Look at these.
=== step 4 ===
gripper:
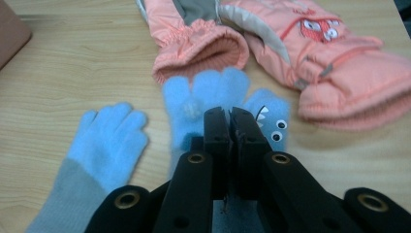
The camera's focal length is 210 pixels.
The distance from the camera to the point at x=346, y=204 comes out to five centimetres.
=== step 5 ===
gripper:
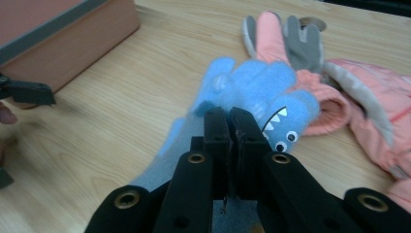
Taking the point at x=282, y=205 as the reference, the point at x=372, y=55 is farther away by twenty-five centimetres.
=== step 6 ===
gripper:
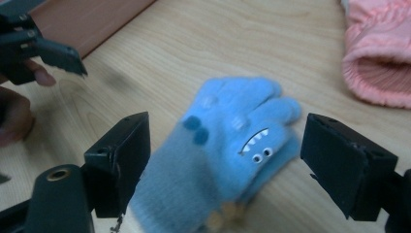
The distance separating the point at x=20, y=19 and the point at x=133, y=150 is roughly nineteen centimetres.
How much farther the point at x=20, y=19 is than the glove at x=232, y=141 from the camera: three centimetres.
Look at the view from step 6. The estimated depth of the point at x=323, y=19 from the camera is twenty-one centimetres.
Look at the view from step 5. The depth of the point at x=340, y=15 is thirty-eight centimetres.
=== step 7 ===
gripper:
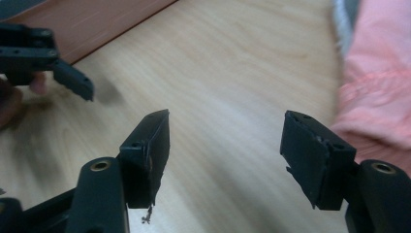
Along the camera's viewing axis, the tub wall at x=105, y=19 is twenty-six centimetres out.
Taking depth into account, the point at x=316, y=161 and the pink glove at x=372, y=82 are eleven centimetres apart.
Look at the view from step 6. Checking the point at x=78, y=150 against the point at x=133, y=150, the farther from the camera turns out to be the point at x=78, y=150.
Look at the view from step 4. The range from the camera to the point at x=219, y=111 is ten centimetres.
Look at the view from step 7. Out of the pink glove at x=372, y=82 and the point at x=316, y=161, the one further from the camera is the pink glove at x=372, y=82.
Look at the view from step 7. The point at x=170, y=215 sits fifteen centimetres from the camera.
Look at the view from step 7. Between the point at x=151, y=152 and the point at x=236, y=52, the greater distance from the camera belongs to the point at x=236, y=52.
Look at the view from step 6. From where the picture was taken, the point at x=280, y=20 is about twenty-two centimetres away.
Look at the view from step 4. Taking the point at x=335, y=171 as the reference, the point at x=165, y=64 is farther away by four centimetres.
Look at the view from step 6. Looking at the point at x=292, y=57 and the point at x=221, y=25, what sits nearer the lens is the point at x=292, y=57.
